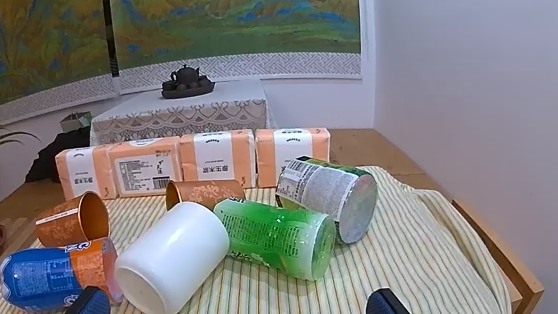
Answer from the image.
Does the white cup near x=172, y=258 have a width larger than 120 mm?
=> nope
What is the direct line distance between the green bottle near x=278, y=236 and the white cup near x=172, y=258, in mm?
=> Around 96 mm.
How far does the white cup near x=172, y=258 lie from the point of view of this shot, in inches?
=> 9.5 in.
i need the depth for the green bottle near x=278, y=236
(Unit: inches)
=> 10.8 in.
